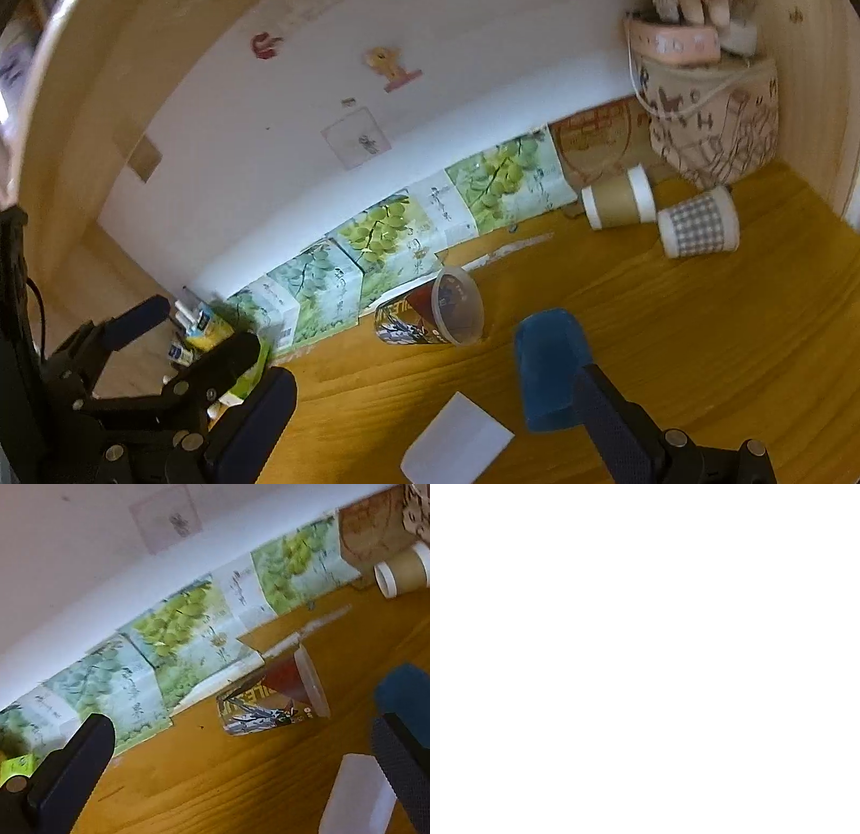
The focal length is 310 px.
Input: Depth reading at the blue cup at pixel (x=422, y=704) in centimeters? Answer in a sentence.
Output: The blue cup at pixel (x=422, y=704) lies at roughly 25.5cm from the camera.
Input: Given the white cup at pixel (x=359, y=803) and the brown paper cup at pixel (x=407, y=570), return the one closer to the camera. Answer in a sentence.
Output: Of the white cup at pixel (x=359, y=803) and the brown paper cup at pixel (x=407, y=570), the lower depth value goes to the white cup.
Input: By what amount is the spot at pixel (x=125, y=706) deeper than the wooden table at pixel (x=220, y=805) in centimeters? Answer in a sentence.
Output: The spot at pixel (x=125, y=706) is more remote from the camera than the wooden table at pixel (x=220, y=805) by 13.3cm.
